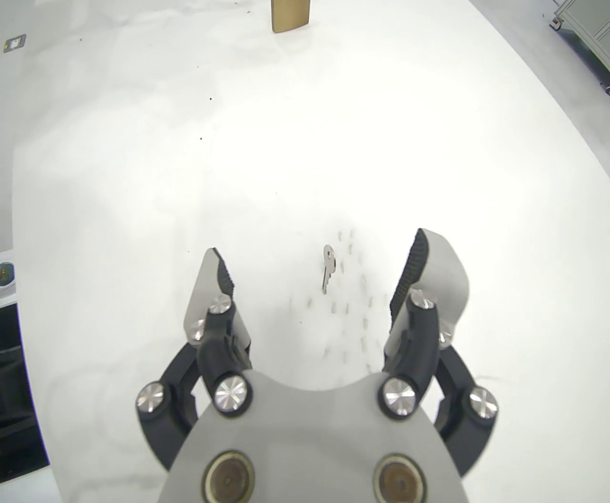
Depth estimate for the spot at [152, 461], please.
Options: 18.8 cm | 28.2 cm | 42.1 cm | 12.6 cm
12.6 cm
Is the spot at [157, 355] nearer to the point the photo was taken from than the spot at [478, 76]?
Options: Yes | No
Yes
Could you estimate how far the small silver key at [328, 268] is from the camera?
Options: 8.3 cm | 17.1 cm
17.1 cm
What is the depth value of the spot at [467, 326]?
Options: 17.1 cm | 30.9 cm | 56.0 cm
17.1 cm
